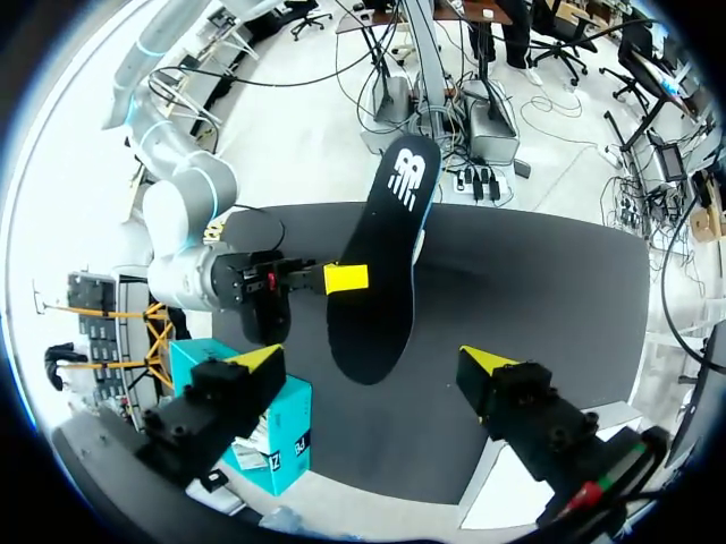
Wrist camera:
**Question:** What's farther from the viewpoint: pixel <442, 188> or pixel <287, 87>?
**Answer:** The more distant is pixel <287, 87>.

